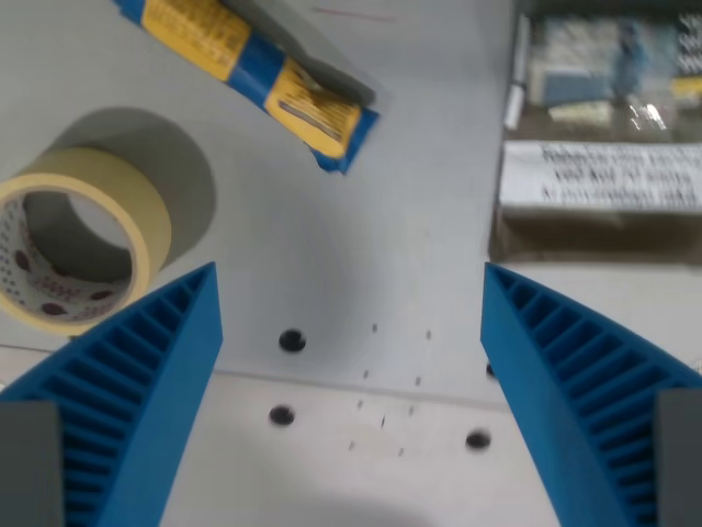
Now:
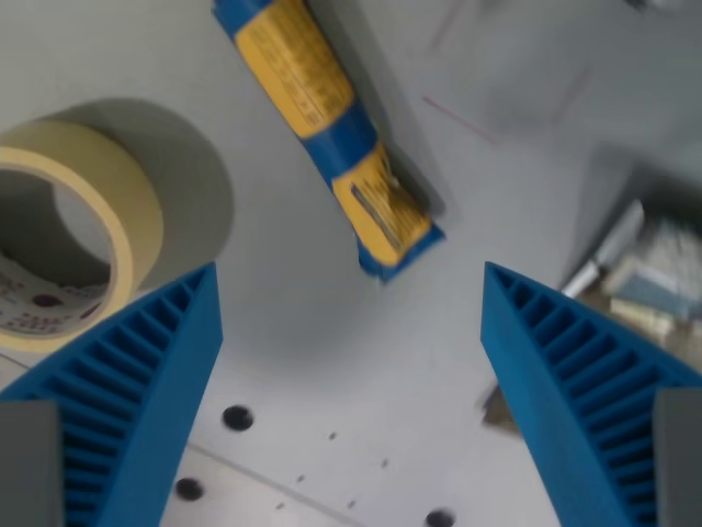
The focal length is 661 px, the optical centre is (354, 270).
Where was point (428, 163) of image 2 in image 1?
[342, 61]
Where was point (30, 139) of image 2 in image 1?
[32, 169]
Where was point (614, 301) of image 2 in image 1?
[551, 110]
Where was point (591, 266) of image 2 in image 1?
[516, 88]
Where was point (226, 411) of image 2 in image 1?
[281, 336]
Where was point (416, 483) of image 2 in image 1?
[462, 342]
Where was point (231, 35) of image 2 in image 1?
[139, 23]
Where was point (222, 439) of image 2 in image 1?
[287, 363]
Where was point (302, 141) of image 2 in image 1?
[226, 82]
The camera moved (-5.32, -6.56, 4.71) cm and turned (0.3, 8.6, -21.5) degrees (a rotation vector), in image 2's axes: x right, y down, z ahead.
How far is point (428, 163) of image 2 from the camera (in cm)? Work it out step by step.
Match in image 1: (342, 61)
Lens distortion: small
With the camera's turn undone = (342, 61) rotated by (-0.3, -8.6, 21.5) degrees = (322, 55)
Parallax in y = 55 - 163 = -108 px
Pixels from centre = 55 - 270 = -215 px
Depth = (focal length * move down - pixels from centre * move ahead) / parallax = (661 * (-6.56) - (-215) * 4.71) / (-108) = (-4336.16 - (-1012.65)) / (-108) = -3323.51 / (-108) = 30.8 cm
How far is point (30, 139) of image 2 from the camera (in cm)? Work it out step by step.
Match in image 1: (32, 169)
Lens distortion: small
With the camera's turn undone = (32, 169) rotated by (-0.3, -8.6, 21.5) degrees = (-32, 24)
Parallax in y = 24 - 139 = -115 px
Pixels from centre = 24 - 270 = -246 px
Depth = (focal length * move down - pixels from centre * move ahead) / parallax = (661 * (-6.56) - (-246) * 4.71) / (-115) = (-4336.16 - (-1158.66)) / (-115) = -3177.5 / (-115) = 27.6 cm
